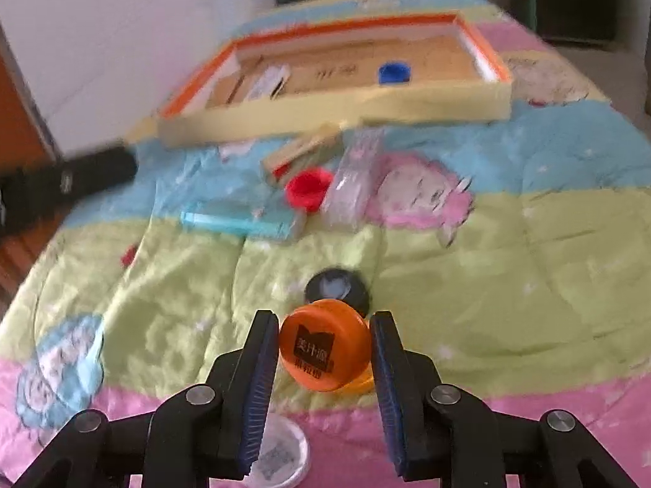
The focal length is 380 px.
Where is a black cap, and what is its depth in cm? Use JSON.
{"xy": [337, 286], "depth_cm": 17.2}
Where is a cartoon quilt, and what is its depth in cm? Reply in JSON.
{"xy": [520, 245], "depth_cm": 18.3}
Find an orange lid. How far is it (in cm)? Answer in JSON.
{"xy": [325, 347], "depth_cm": 11.6}
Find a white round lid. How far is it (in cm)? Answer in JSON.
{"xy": [279, 459], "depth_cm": 12.7}
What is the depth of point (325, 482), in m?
0.12
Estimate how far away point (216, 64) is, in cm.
42.0
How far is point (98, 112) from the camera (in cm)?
34.8
